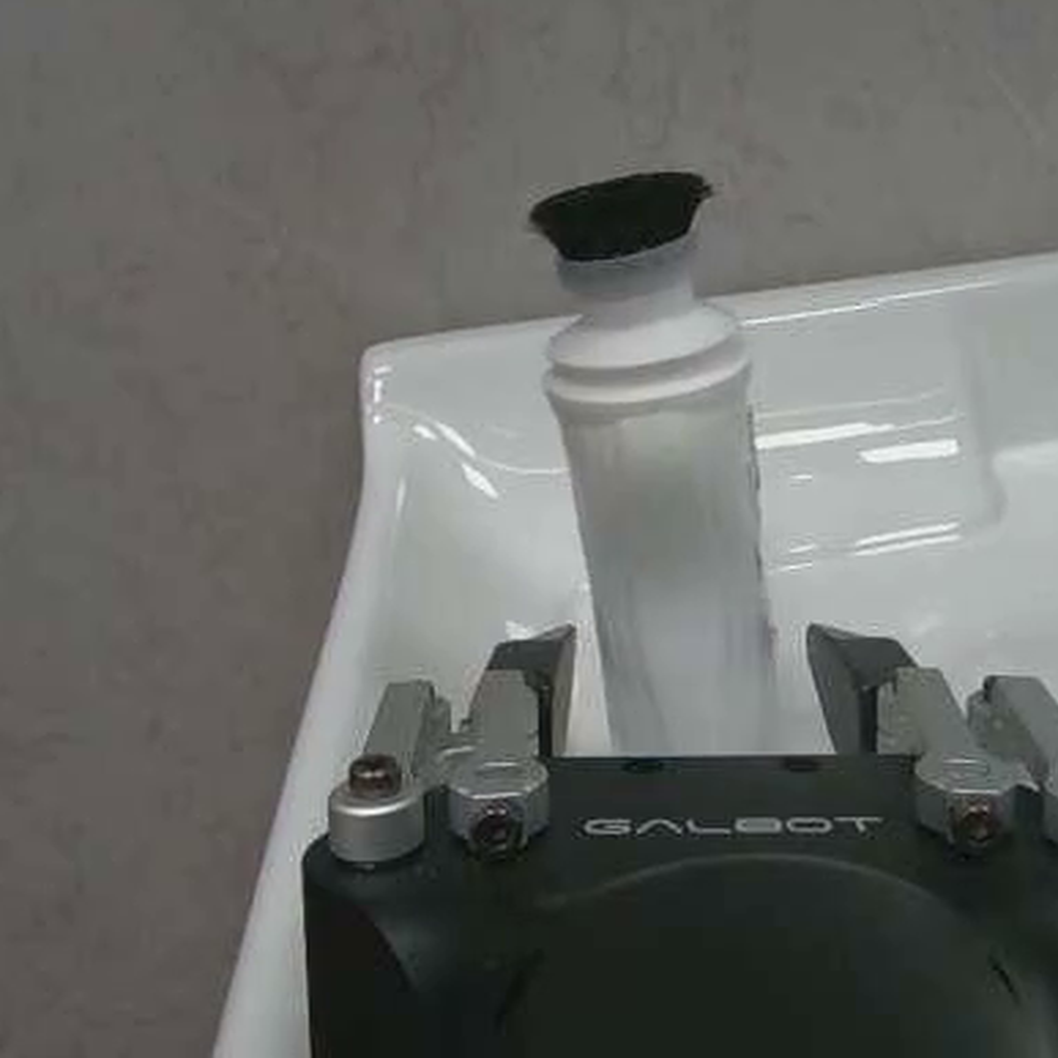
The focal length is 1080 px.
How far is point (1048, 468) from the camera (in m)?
0.395
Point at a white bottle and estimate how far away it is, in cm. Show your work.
Location: (660, 539)
Edges: (571, 473), (756, 458)
Apparent span = sqrt((756 - 571)^2 + (473 - 458)^2) = 186 px
Physical span: about 3.5 cm
Distance from the camera = focal length * physical span / apparent span = 1080 * 3.5 / 186 = 20.3 cm
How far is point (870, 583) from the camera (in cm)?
34.2
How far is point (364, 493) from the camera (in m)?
0.339
